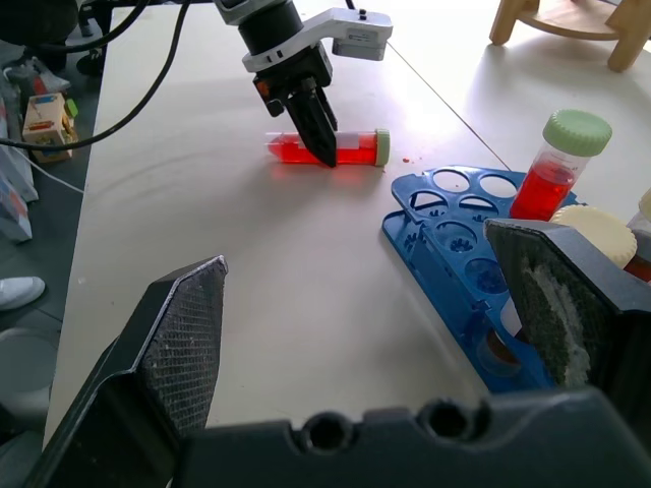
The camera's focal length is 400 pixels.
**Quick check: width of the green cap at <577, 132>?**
About 30 millimetres.

